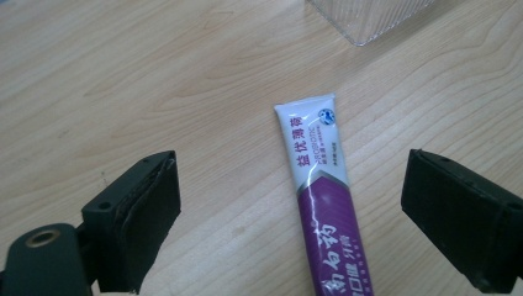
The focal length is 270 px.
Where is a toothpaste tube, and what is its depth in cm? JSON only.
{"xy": [307, 119], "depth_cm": 18.9}
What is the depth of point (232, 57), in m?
0.235
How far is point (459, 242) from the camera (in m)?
0.074
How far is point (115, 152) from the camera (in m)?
0.217
